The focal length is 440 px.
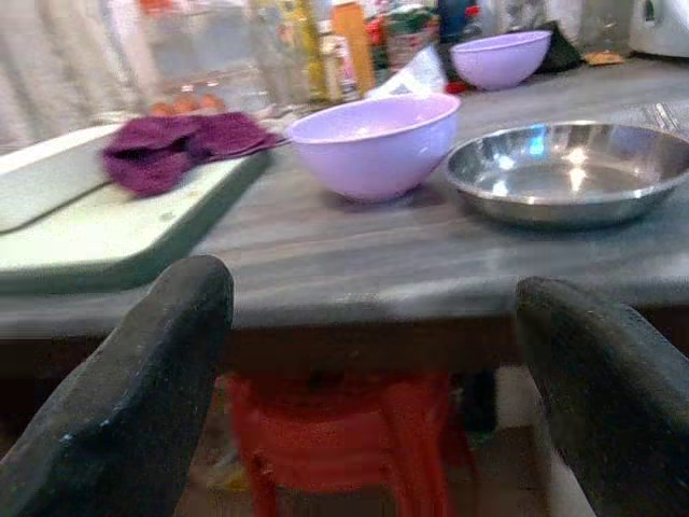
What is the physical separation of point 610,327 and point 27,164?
50.3 cm

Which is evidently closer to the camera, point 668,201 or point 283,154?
point 668,201

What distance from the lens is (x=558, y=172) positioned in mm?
324

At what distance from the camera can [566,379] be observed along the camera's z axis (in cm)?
8.1

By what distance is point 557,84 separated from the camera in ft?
1.97

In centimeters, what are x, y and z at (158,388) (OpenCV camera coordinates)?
(-2.7, 1.9, 6.4)

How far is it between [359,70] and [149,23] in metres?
0.44

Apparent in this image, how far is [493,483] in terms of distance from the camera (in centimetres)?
85.5

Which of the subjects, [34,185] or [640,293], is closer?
[640,293]

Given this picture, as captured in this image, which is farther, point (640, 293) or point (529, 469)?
point (529, 469)

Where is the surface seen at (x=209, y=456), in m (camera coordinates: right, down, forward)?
(-0.283, 0.408, 0.895)

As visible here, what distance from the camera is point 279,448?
53.9 cm

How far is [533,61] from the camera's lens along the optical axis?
0.61 metres

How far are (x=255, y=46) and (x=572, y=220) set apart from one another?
1.959ft

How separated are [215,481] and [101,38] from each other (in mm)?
917

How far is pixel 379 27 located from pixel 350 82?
0.325ft

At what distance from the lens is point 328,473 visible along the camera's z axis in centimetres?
53.2

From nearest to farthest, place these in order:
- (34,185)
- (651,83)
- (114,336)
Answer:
1. (114,336)
2. (34,185)
3. (651,83)

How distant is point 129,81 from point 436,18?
1.963ft

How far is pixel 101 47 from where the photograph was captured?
0.83 meters

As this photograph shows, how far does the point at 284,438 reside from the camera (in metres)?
0.53

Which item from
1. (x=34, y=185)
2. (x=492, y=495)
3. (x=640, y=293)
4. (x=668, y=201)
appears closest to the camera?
(x=640, y=293)

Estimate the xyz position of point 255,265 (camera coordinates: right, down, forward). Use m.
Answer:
(-0.065, 0.006, 0.309)
